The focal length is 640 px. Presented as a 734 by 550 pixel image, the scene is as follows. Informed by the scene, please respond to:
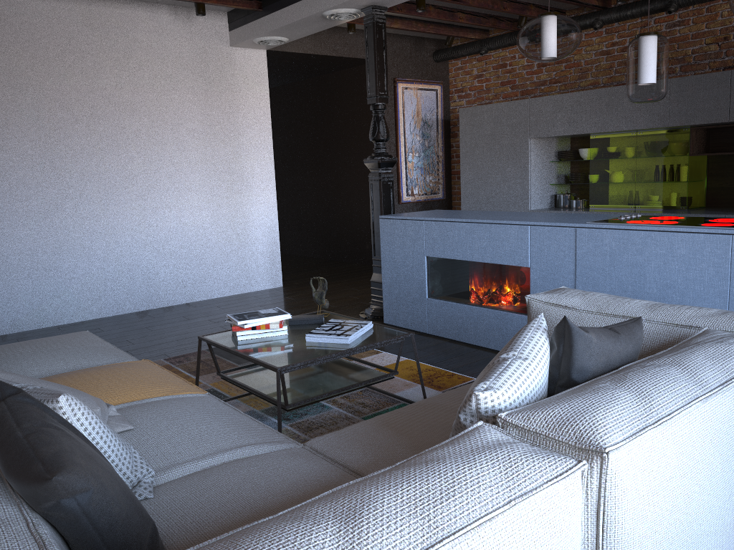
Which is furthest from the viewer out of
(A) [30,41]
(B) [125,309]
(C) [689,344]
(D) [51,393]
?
(B) [125,309]

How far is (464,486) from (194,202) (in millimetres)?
5432

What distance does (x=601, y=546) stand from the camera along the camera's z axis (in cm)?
122

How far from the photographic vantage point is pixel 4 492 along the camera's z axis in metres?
1.17

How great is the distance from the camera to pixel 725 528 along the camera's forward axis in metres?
1.45

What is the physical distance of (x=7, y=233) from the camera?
16.7 feet

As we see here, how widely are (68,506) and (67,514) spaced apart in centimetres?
2

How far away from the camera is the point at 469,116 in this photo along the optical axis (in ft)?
22.7

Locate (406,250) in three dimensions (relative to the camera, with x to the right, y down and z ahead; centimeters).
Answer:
(29, -21, 457)

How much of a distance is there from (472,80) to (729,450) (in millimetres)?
6849

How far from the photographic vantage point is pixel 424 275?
4.46 m

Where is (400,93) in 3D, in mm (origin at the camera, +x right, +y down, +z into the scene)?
(391, -2178, 7451)

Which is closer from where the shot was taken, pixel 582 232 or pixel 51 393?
pixel 51 393

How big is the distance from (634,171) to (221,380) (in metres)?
4.29

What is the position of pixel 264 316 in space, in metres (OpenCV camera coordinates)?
(-0.50, 0.18, 3.08)

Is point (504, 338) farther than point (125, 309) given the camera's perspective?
No

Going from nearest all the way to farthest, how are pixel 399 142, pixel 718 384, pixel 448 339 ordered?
pixel 718 384, pixel 448 339, pixel 399 142

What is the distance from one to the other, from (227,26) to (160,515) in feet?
18.2

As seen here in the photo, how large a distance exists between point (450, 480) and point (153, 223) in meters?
5.28

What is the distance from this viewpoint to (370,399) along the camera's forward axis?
3.30 meters

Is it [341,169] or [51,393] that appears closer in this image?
[51,393]

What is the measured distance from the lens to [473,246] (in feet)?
13.3

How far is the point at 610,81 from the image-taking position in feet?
20.8
